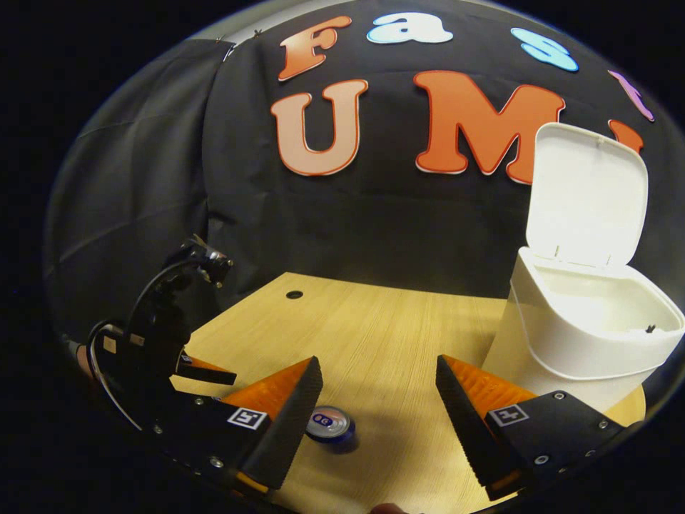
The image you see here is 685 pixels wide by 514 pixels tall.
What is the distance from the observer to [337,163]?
1.817 ft

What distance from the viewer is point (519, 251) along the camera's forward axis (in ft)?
0.67

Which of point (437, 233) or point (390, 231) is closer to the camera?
point (437, 233)

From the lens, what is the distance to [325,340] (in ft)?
1.59

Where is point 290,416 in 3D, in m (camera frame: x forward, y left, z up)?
(0.080, 0.028, -0.084)

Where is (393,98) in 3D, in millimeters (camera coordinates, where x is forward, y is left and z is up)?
(396, -99, 417)

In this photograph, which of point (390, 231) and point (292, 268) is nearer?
point (390, 231)

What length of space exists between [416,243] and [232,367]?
0.56 m

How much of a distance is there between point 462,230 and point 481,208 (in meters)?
0.08

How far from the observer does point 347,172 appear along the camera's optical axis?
21.84 inches

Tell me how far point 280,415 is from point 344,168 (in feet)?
1.92

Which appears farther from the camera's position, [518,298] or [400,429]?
[400,429]

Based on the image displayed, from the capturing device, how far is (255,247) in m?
0.76

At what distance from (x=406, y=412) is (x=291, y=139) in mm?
772

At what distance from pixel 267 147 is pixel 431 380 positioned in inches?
32.20

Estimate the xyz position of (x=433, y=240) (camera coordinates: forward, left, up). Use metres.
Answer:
(0.545, -0.230, 0.048)

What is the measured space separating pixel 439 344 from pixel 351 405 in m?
0.24

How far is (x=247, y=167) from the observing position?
0.64m

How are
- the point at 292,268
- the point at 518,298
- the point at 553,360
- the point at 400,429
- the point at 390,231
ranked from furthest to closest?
the point at 292,268 > the point at 390,231 > the point at 400,429 > the point at 518,298 > the point at 553,360

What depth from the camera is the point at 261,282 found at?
0.81m

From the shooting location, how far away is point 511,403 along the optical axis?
60 millimetres

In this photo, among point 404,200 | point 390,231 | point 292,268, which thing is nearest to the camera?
point 404,200

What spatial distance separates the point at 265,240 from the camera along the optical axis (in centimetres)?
74.9
